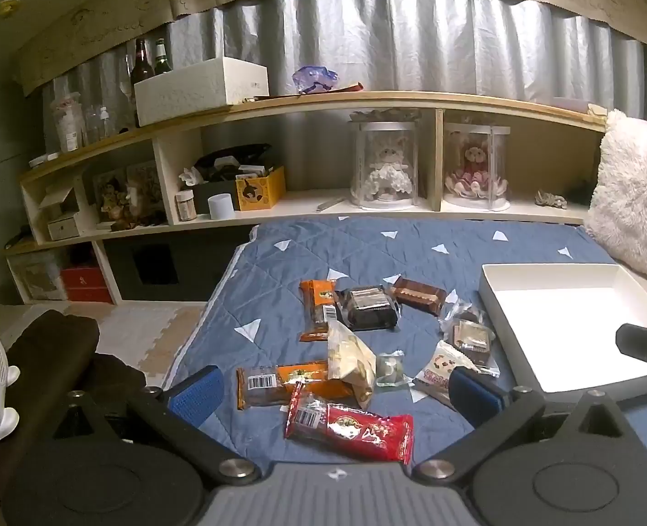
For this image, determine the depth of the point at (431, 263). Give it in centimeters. approx. 60.1 cm
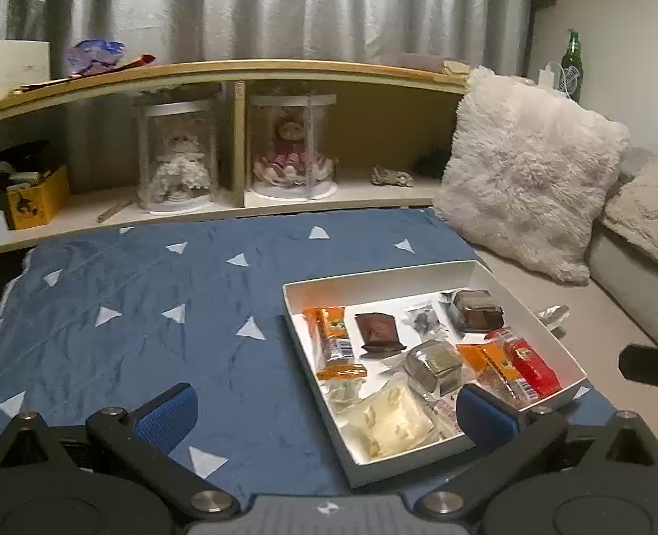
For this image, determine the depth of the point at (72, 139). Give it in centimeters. approx. 79.7 cm
